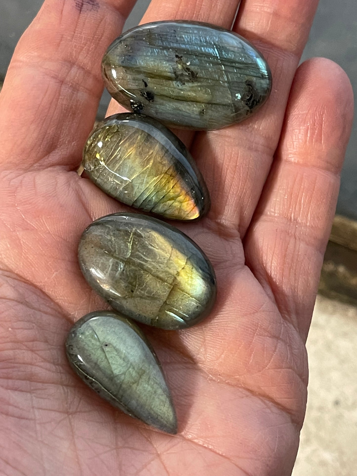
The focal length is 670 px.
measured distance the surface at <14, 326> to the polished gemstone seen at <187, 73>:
3 inches
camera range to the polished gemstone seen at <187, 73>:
7 inches
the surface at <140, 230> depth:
6 inches
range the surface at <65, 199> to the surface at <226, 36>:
2 inches
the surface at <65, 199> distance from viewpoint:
6 inches
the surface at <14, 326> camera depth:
6 inches
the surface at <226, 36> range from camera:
7 inches
